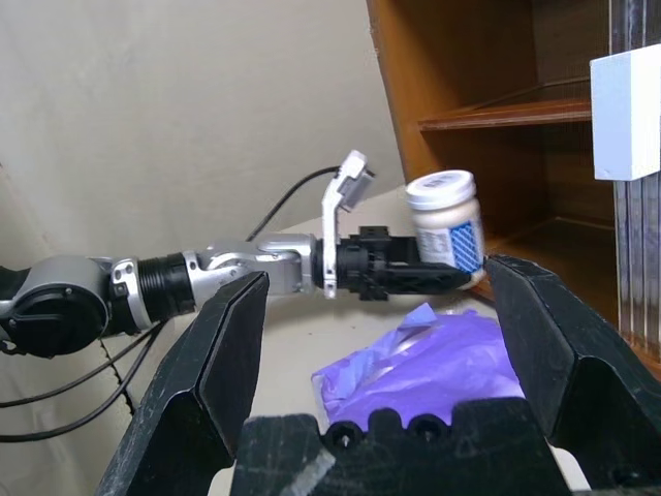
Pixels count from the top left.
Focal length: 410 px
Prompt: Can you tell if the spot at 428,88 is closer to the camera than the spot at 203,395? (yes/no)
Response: No

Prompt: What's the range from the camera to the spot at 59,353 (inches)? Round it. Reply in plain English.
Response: Around 12 inches.

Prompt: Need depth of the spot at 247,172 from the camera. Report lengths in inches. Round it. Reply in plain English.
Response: Close to 39 inches.

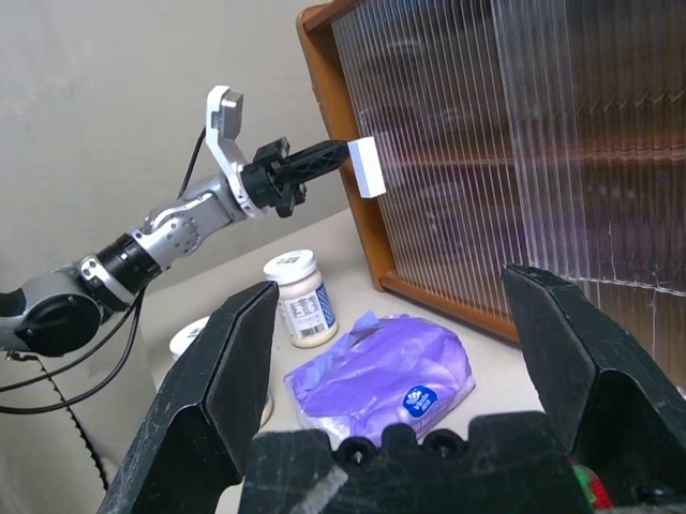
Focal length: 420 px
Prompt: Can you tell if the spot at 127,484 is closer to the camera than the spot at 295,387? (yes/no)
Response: Yes

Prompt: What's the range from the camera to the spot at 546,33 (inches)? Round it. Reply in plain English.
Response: Around 10 inches.

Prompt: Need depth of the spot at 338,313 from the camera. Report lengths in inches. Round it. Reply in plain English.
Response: Close to 20 inches.

